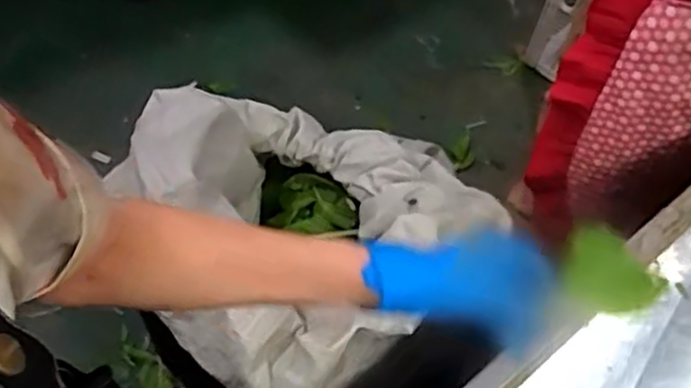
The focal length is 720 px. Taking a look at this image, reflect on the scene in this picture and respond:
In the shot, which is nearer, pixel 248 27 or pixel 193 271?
pixel 193 271

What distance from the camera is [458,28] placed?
2.123 m

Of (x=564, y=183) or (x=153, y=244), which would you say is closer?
(x=153, y=244)

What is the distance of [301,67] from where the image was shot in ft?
6.513

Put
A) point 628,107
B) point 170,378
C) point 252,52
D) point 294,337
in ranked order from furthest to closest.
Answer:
point 252,52
point 170,378
point 628,107
point 294,337

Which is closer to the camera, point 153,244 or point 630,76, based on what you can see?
point 153,244

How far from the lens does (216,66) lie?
6.309ft

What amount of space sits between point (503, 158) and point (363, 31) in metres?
0.548

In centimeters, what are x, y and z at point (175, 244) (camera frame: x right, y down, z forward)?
(-10.9, 3.2, 46.6)

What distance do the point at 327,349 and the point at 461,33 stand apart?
59.28 inches

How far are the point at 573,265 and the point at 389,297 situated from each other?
5.66 inches

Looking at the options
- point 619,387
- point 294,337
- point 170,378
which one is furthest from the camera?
point 170,378

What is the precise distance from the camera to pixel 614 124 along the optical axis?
3.037ft

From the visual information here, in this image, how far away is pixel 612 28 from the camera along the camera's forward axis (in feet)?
2.761

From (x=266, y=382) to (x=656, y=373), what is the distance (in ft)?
1.295

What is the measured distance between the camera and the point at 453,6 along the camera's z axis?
7.352 feet

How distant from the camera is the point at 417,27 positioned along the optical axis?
200.4cm

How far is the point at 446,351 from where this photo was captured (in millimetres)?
910

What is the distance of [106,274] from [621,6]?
25.63 inches

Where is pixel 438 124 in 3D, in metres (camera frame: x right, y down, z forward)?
(0.231, -0.173, 1.794)

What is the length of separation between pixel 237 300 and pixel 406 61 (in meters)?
1.596

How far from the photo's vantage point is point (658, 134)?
0.901m

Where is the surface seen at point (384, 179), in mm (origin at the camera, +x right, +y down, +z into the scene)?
(55, -21, 1016)
